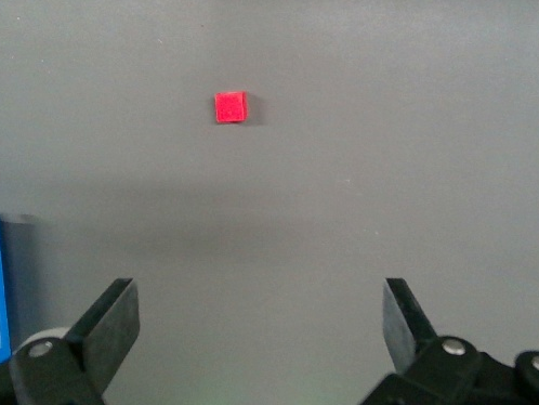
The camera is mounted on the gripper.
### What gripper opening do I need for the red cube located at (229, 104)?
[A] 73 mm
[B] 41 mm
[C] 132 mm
B

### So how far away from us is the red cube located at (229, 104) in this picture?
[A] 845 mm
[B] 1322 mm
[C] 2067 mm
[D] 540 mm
D

